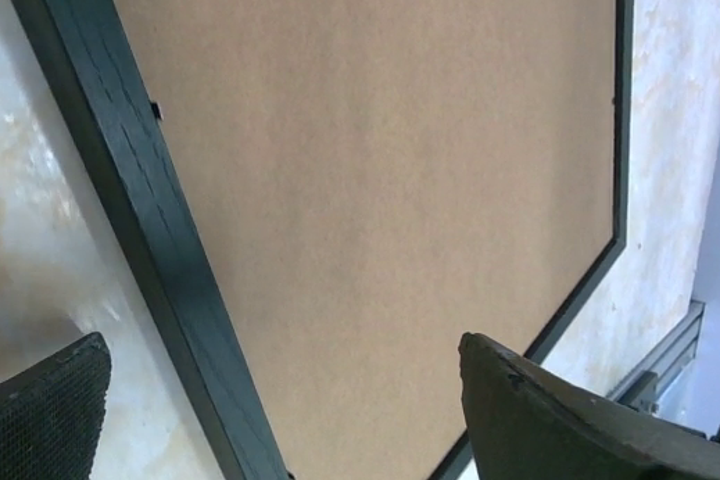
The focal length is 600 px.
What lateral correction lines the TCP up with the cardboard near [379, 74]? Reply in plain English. The sideways correction needed to align the end effector with the cardboard is 0.03 meters to the right.
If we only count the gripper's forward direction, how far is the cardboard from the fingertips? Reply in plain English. Depth-wise, along the approach, the cardboard lies in front of the fingers by 0.10 meters.
